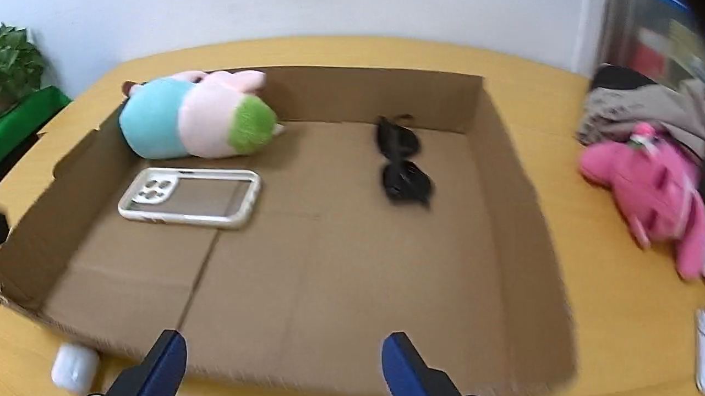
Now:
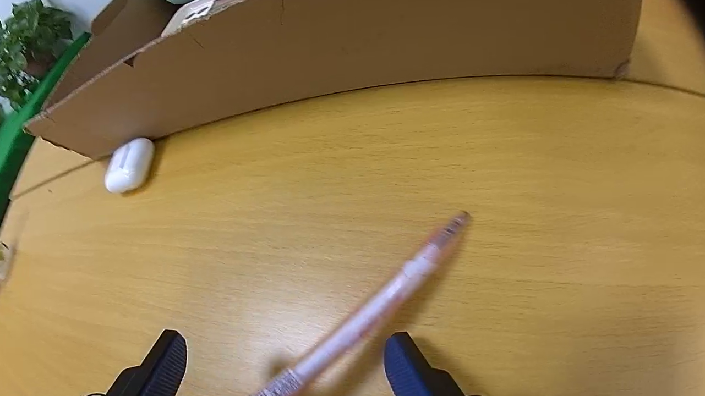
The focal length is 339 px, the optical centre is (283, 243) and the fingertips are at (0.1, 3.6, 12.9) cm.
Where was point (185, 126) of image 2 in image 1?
[130, 357]
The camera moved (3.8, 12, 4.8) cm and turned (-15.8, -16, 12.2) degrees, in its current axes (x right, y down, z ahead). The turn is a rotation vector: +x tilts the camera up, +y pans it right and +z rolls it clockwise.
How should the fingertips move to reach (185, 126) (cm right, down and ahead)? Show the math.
Same point in image 1: (130, 357)
Lens distortion: too large to triangulate
Estimated depth: about 22.5 cm
Right of the camera: about -7.0 cm
Down from the camera: about -8.4 cm
Offset = (right, down, depth) - fingertips = (-7.0, -8.4, 22.5) - (0.1, 3.6, 12.9) = (-7.1, -12.0, 9.6) cm
Between the fingers? no
